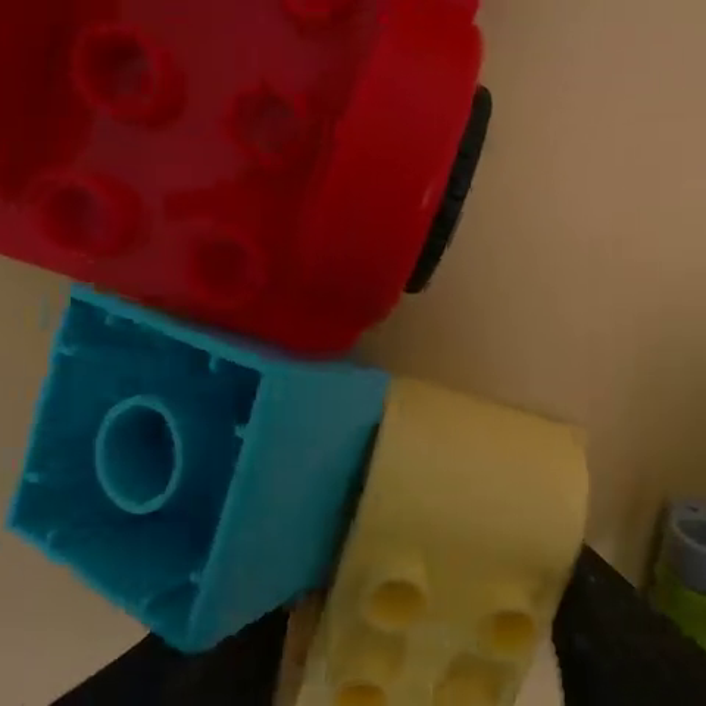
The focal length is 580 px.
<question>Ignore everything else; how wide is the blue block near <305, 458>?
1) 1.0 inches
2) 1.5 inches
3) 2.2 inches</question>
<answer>2)</answer>
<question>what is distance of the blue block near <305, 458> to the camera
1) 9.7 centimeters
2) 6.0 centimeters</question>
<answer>2)</answer>
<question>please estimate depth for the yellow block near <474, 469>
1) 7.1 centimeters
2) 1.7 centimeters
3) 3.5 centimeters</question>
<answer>1)</answer>
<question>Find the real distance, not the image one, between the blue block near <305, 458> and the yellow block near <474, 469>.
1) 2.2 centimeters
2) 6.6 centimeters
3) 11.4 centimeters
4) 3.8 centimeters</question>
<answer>1)</answer>
